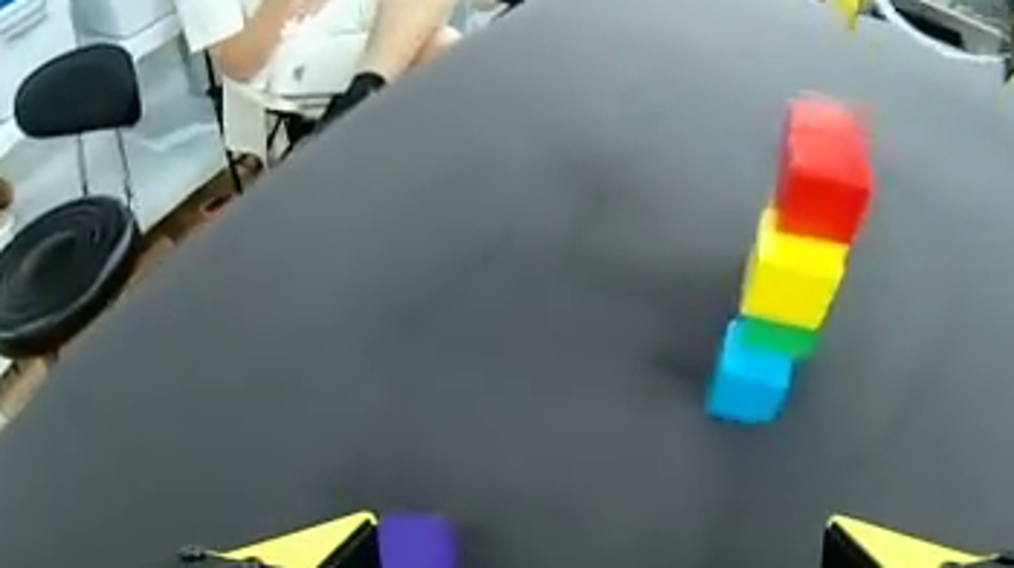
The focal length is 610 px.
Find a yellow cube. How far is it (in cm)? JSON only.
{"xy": [792, 273], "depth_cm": 21.1}
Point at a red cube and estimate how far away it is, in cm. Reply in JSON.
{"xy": [824, 175], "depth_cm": 19.9}
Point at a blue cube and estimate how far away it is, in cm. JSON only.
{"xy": [748, 392], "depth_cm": 25.4}
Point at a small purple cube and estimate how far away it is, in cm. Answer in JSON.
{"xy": [412, 537], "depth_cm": 19.0}
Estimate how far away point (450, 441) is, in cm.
24.9
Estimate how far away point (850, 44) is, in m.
0.61
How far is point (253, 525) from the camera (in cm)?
20.9
